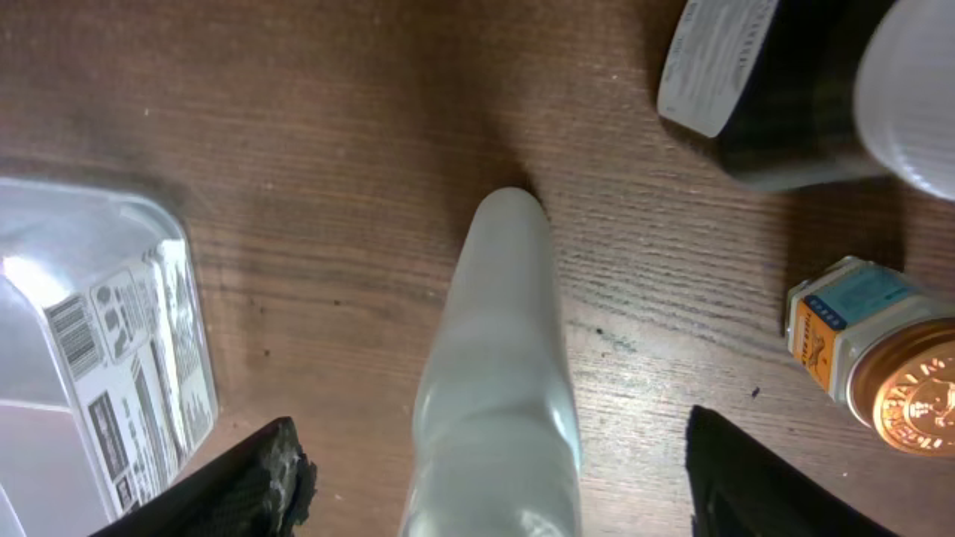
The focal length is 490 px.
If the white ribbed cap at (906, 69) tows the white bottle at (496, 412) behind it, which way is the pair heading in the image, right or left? right
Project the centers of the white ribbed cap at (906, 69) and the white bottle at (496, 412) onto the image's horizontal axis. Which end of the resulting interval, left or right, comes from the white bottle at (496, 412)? left
